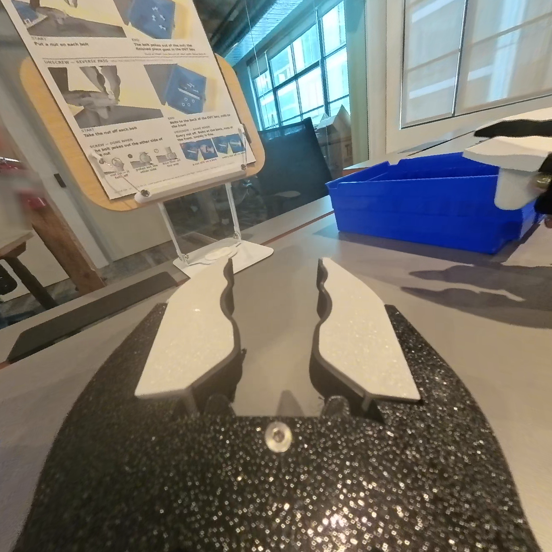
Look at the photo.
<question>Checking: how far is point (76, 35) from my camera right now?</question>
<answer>34.7 cm</answer>
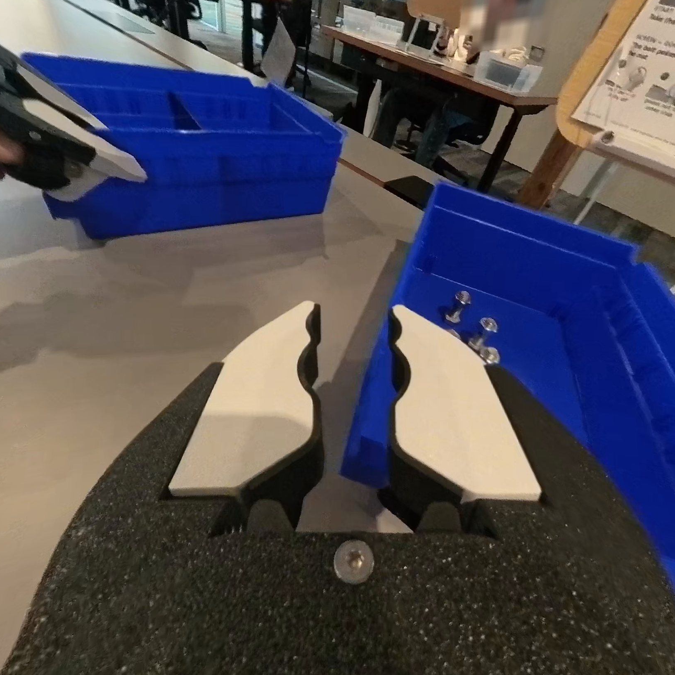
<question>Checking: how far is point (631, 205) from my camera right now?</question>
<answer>286.1 cm</answer>
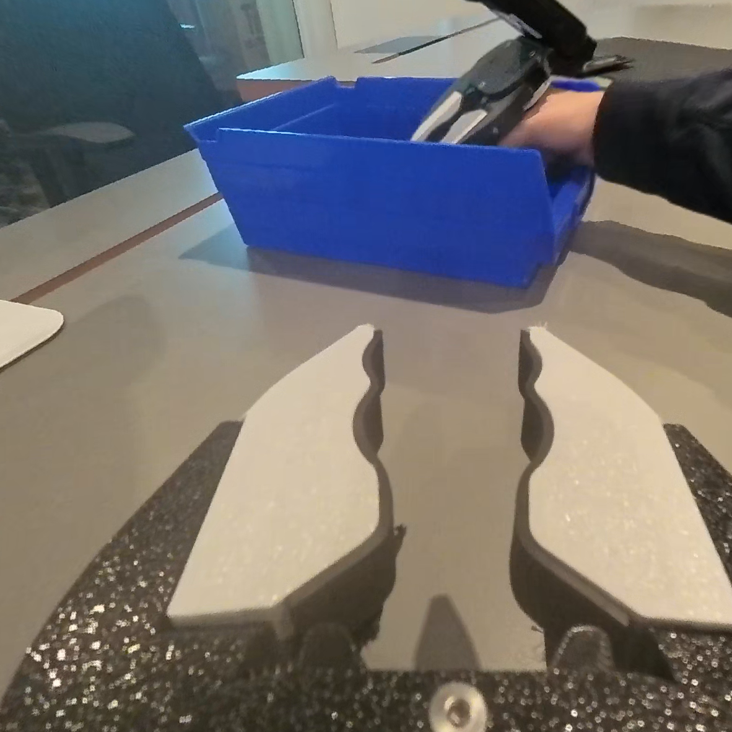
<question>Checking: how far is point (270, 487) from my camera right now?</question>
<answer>8.4 cm</answer>
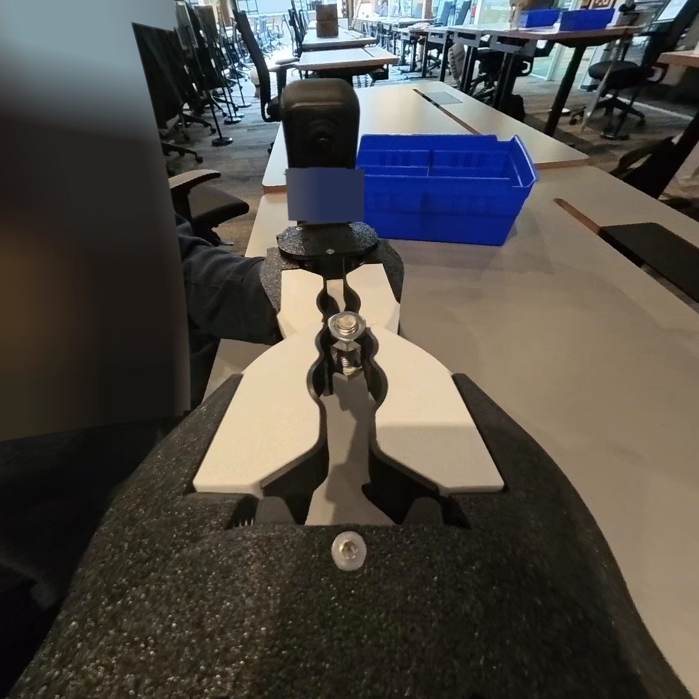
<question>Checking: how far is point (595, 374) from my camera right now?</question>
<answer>30.4 cm</answer>
